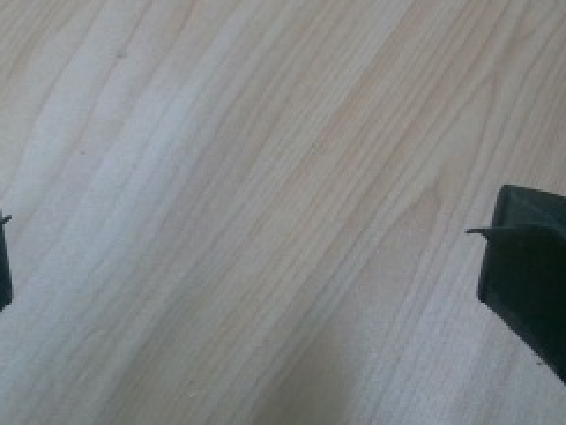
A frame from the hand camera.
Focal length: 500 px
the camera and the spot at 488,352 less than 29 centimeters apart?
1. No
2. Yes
2

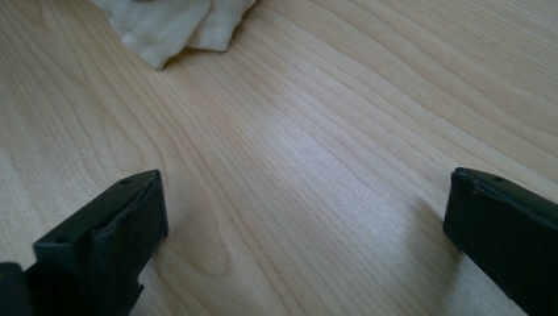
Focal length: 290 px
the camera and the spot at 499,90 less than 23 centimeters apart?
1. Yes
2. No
1

